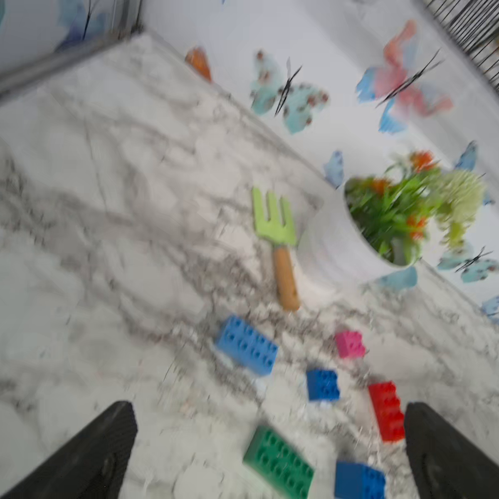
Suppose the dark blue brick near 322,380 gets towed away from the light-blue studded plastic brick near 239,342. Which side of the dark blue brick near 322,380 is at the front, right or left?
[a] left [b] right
[b] right
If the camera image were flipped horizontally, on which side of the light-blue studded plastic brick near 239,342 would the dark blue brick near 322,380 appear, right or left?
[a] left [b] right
[a] left
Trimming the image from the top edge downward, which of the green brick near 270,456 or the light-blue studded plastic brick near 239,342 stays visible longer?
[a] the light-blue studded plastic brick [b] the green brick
[b] the green brick
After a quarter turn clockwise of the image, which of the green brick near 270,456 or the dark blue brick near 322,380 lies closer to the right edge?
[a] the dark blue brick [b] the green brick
[a] the dark blue brick
